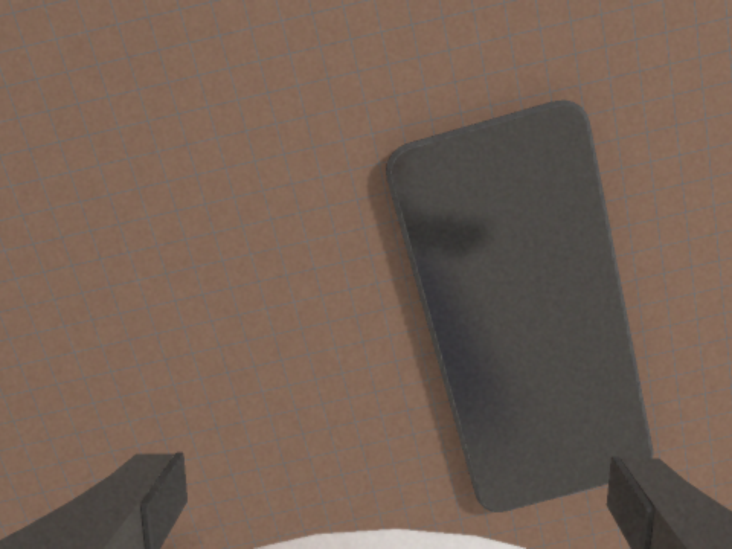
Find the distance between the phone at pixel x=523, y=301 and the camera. 210 millimetres
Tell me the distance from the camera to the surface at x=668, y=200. 210 millimetres
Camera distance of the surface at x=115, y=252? 216 millimetres
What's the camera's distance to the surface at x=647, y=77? 200 millimetres
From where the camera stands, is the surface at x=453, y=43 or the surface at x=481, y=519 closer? The surface at x=453, y=43
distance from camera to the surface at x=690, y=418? 230 millimetres
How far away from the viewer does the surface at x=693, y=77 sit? 200 millimetres
